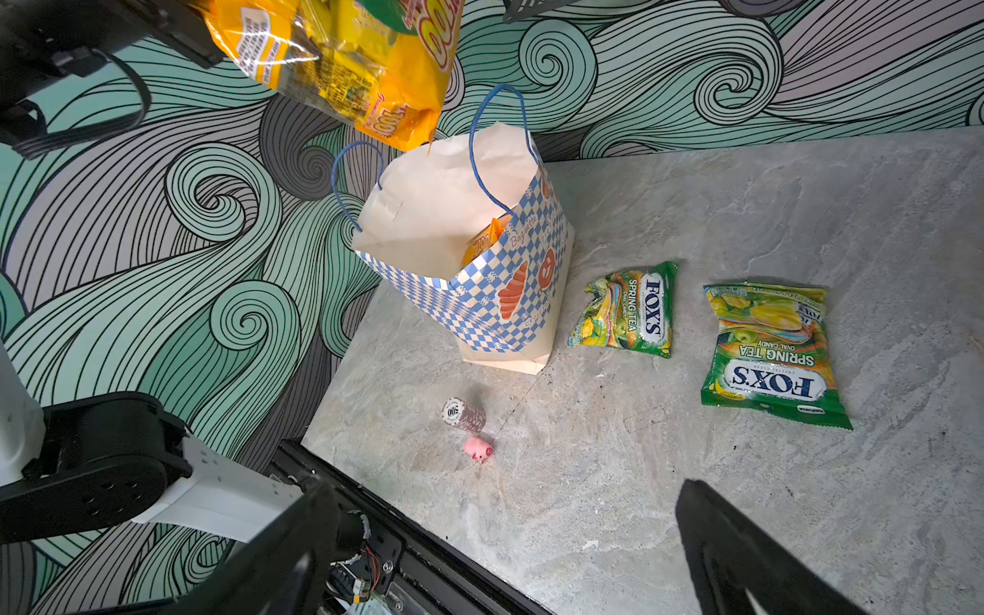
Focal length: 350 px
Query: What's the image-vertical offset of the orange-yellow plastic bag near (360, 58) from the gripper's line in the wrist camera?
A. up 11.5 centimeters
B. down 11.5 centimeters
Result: A. up 11.5 centimeters
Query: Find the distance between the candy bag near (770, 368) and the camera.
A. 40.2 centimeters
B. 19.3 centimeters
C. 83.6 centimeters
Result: A. 40.2 centimeters
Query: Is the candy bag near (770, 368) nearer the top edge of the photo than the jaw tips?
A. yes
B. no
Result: A. yes
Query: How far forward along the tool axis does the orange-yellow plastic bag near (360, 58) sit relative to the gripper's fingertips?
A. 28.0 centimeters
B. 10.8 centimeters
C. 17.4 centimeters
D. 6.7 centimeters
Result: C. 17.4 centimeters
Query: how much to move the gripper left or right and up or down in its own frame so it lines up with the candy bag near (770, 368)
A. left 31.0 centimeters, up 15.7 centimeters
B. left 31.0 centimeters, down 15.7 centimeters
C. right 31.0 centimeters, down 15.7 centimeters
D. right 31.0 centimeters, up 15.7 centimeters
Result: C. right 31.0 centimeters, down 15.7 centimeters
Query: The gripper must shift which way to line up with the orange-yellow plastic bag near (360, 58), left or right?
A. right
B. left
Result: B. left
